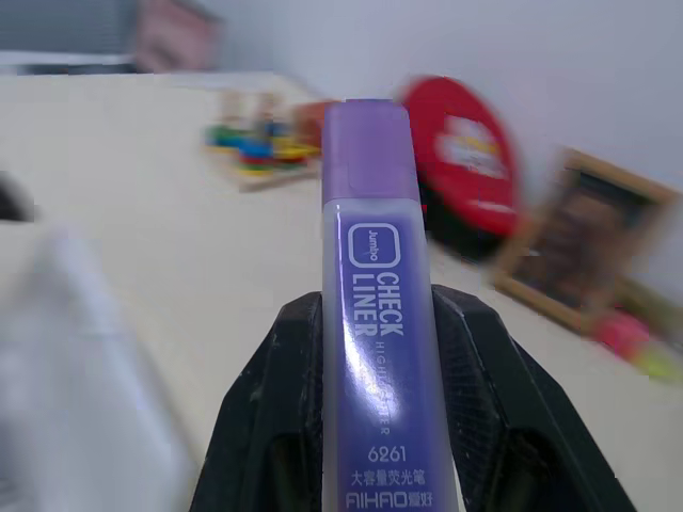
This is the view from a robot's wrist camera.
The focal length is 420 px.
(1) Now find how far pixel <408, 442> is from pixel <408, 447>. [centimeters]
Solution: 0.1 cm
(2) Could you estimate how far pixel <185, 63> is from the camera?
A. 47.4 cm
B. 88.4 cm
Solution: B. 88.4 cm
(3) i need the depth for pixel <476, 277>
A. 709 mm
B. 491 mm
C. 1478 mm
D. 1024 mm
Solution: B. 491 mm
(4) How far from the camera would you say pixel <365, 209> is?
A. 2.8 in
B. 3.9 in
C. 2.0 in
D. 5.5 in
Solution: B. 3.9 in
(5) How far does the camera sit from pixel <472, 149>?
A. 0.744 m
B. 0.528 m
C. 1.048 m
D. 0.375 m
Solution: B. 0.528 m
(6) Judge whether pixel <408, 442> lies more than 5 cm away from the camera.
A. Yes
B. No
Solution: A. Yes
